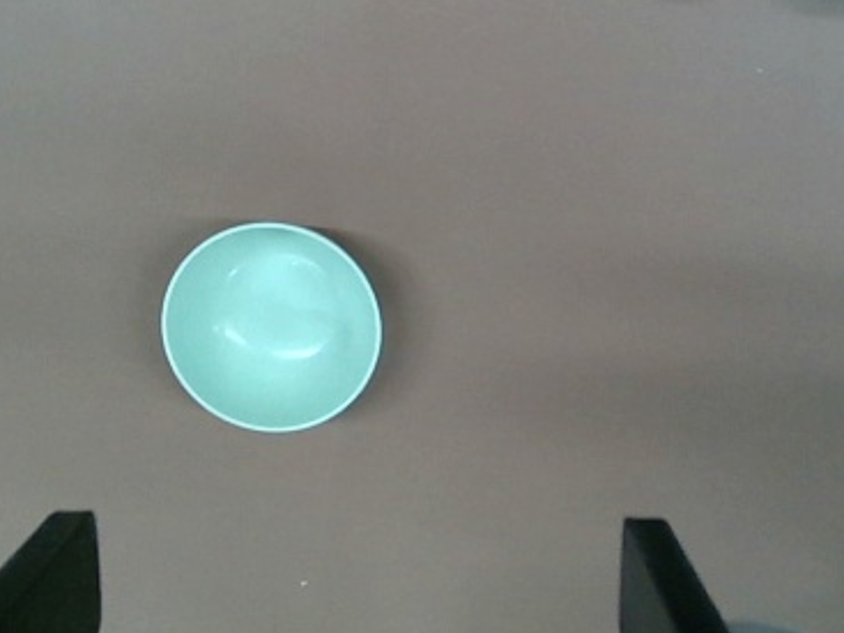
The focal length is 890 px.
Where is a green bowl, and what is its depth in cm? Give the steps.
Pixel: (270, 314)
Endpoints: (162, 328), (380, 328)
Size in pixels = 380 - 162 = 218 px
Physical size ≈ 13.8 cm
Depth = focal length · physical size / size in pixels = 890 · 13.8 / 218 = 56.3 cm
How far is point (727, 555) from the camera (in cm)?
63.5
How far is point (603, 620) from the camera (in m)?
0.647
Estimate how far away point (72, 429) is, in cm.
61.8
